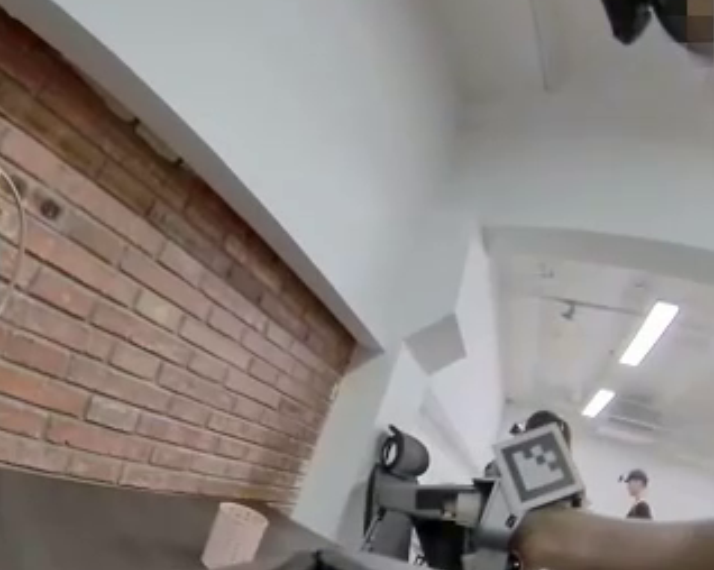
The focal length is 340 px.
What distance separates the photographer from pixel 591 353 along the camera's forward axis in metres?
3.737

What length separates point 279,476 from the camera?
95.6 cm

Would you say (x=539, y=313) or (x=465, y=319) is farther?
(x=539, y=313)

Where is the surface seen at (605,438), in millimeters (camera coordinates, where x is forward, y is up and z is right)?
(4554, -2157, 4101)

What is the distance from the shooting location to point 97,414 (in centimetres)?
49.6

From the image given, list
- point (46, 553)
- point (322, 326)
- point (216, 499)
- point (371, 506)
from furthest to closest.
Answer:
point (322, 326)
point (371, 506)
point (216, 499)
point (46, 553)

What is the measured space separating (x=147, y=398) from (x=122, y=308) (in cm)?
19.8

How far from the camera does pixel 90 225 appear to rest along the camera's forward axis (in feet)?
1.701

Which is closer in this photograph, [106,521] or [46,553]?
[46,553]

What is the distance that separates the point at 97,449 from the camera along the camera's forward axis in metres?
0.483

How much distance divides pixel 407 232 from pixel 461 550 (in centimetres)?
122.9

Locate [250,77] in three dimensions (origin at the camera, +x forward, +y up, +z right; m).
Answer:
(0.675, 0.444, -0.203)

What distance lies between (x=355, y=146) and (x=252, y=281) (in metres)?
0.511

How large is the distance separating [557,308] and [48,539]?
3.953m

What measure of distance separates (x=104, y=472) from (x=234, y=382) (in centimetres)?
39.0

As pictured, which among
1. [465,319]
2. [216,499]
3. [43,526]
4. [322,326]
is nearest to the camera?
[43,526]

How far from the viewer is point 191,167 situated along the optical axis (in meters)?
0.656

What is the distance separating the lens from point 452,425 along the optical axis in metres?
2.470

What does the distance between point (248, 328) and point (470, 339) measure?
3.392ft

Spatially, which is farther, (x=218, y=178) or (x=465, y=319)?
(x=465, y=319)

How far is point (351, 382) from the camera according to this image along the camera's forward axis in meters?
1.233

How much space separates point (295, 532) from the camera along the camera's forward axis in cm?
71.1

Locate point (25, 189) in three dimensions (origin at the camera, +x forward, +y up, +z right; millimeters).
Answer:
(417, 201, -521)
